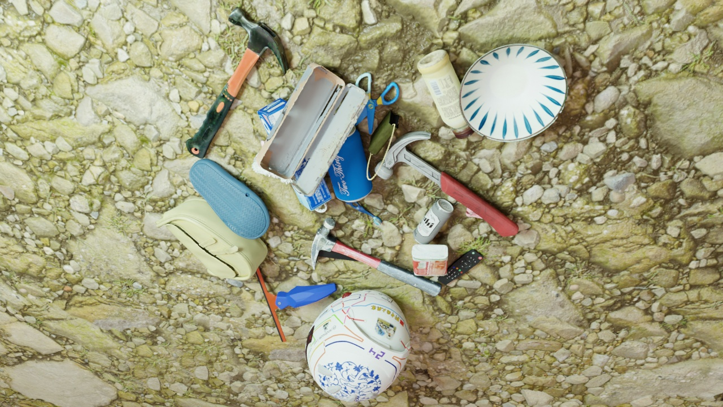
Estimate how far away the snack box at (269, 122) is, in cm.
102.5
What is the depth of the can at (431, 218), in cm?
110.9
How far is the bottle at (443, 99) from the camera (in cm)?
92.9
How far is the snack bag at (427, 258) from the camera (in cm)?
115.1
